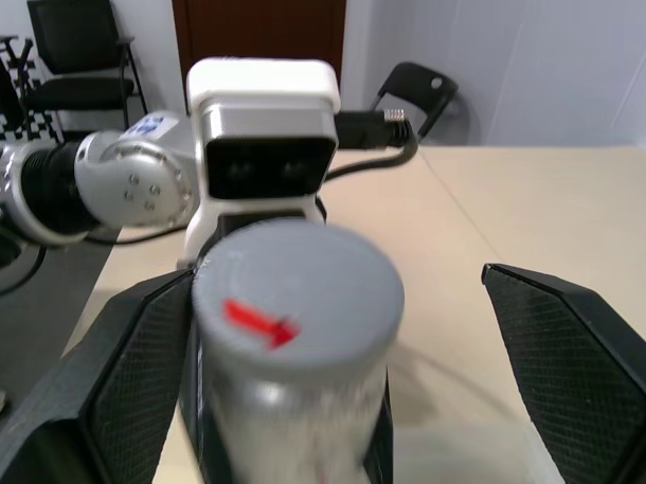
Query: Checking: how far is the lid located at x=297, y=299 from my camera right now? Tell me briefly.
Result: The lid located at x=297, y=299 lies at roughly 80 millimetres from the camera.
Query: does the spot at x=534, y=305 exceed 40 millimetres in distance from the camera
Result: Yes.
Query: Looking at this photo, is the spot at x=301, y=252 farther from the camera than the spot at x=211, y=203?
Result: No.
